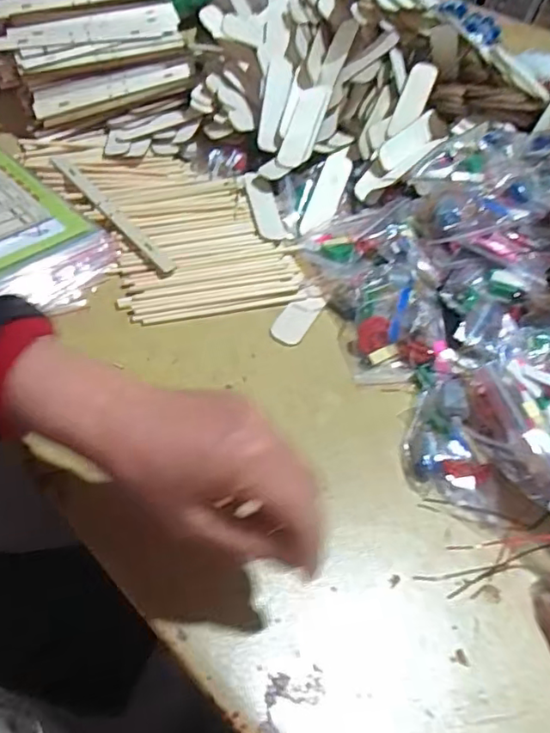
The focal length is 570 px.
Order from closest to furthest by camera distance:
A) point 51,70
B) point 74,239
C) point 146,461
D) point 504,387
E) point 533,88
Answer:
point 146,461 < point 504,387 < point 74,239 < point 51,70 < point 533,88

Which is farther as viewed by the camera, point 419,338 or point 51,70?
point 51,70

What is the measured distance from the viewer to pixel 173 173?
1.883 feet

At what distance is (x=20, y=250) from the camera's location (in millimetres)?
456

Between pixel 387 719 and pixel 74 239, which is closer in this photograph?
pixel 387 719

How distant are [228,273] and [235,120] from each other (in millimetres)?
201

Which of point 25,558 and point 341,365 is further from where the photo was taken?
point 25,558

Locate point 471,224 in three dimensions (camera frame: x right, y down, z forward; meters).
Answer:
(0.165, -0.126, 0.501)

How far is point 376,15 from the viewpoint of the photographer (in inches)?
22.89

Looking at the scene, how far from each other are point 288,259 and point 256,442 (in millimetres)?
294

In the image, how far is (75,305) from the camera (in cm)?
45.9

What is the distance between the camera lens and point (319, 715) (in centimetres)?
33.2

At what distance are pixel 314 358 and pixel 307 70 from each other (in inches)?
13.58

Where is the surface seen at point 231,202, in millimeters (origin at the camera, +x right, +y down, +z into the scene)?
(-45, -171, 561)

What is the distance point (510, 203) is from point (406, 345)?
0.162m

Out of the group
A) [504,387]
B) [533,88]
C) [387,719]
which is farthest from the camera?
[533,88]

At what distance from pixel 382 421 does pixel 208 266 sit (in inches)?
7.92

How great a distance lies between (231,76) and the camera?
60.4cm

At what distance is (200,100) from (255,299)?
0.868 feet

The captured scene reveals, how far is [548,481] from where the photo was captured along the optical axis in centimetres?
41.0

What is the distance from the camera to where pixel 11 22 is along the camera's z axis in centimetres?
55.1

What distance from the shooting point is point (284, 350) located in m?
0.480

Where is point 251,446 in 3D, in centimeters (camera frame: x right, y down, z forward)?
(-1.3, 3.5, 28.0)
